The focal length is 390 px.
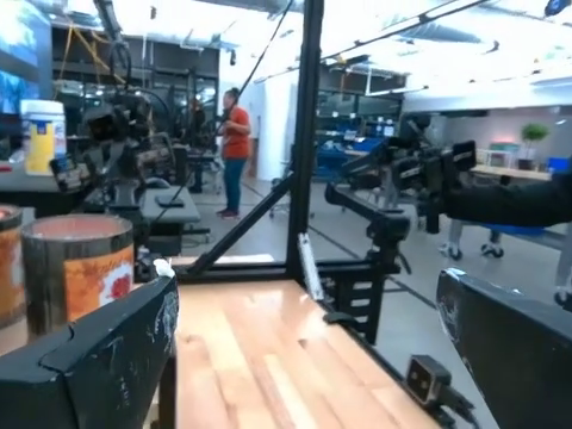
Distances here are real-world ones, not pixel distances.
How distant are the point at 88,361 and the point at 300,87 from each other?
79.1cm

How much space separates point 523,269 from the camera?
3.689m

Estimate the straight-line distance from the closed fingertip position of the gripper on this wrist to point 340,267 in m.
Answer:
0.817

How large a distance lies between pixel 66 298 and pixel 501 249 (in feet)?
14.795

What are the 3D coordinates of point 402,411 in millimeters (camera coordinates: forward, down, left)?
(459, 234, -137)

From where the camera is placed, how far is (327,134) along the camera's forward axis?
531.8cm

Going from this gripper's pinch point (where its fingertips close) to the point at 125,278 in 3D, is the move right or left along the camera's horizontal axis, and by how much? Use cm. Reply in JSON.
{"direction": "left", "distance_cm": 12.3}

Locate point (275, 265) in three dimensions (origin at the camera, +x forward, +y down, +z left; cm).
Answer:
(89.4, 11.7, 2.5)

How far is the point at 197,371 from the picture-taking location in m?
0.500

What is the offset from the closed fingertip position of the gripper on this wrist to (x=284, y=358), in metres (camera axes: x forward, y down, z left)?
(0.441, 0.186, 0.009)

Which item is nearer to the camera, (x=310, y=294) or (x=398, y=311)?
(x=310, y=294)

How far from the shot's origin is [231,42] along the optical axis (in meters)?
5.258

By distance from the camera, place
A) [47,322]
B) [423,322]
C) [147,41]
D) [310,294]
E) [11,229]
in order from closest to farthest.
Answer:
[47,322], [11,229], [310,294], [423,322], [147,41]

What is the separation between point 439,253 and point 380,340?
2.186m

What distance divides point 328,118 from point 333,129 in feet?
0.520

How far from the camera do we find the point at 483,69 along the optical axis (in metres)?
5.187

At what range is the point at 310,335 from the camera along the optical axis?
62.0 centimetres

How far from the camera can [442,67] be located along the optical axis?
207.83 inches

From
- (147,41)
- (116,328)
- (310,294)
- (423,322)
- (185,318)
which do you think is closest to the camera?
(116,328)

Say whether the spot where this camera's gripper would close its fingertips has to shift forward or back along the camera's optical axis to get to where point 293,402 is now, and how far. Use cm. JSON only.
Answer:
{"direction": "forward", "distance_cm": 34.7}

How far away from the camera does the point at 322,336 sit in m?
0.619

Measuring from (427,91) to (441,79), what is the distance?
0.756ft

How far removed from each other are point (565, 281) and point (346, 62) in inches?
140.48

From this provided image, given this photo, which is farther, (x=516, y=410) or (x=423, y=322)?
(x=423, y=322)

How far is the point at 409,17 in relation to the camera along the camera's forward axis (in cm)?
490.6

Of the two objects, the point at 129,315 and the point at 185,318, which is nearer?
the point at 129,315

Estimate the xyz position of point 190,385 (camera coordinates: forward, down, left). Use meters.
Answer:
(0.471, 0.213, 0.120)
